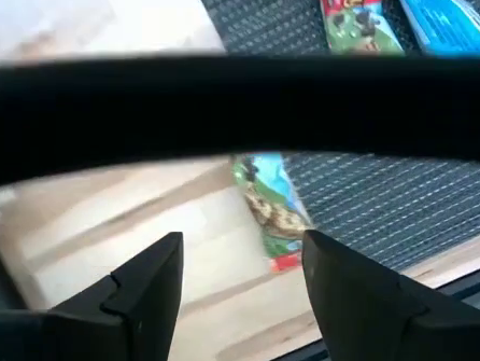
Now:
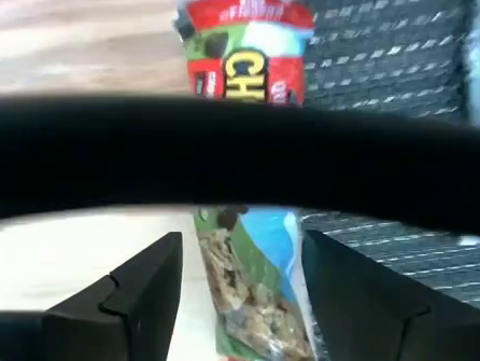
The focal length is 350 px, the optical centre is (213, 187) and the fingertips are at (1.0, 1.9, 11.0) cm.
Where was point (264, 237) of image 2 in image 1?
[272, 184]
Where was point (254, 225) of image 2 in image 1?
[265, 177]
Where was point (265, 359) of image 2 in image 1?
[293, 241]
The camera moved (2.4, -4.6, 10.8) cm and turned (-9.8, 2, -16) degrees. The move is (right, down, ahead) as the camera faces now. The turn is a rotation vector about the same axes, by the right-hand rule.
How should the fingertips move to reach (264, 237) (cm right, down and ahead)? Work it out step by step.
In image 1: (272, 184)
Lens distortion: small
Corrected for the turn = (272, 184) rotated by (9.8, -2, 16) degrees = (267, 139)
Parallax in y = 139 − 237 = -98 px
Pixels from centre = 139 − 187 = -48 px
Depth = (focal length × move down − pixels from centre × move ahead) ÷ parallax = (350 × (-4.6) − (-48) × 10.8) ÷ (-98) = (-1610 − (-518.4)) ÷ (-98) = -1091.6 ÷ (-98) = 11.1 cm
Right of the camera = (x − centre x) × depth ÷ focal length = (264 − 213) × 11.1 ÷ 350 = 1.6 cm
Down from the camera = (y − centre y) × depth ÷ focal length = (237 − 187) × 11.1 ÷ 350 = 1.6 cm
From the fingertips = (right, down, depth) − fingertips = (1.6, 1.6, 11.1) − (1.0, 1.9, 11.0) = (0.6, -0.3, 0.1) cm
Between the fingers? yes
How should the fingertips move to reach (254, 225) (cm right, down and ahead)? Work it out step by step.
In image 1: (265, 177)
Lens distortion: small
Corrected for the turn = (265, 177) rotated by (9.8, -2, 16) degrees = (263, 131)
Parallax in y = 131 − 225 = -94 px
Pixels from centre = 131 − 187 = -56 px
Depth = (focal length × move down − pixels from centre × move ahead) ÷ parallax = (350 × (-4.6) − (-56) × 10.8) ÷ (-94) = (-1610 − (-604.8)) ÷ (-94) = -1005.2 ÷ (-94) = 10.7 cm
Right of the camera = (x − centre x) × depth ÷ focal length = (254 − 213) × 10.7 ÷ 350 = 1.3 cm
Down from the camera = (y − centre y) × depth ÷ focal length = (225 − 187) × 10.7 ÷ 350 = 1.2 cm
From the fingertips = (right, down, depth) − fingertips = (1.3, 1.2, 10.7) − (1.0, 1.9, 11.0) = (0.3, -0.7, -0.3) cm
Between the fingers? yes
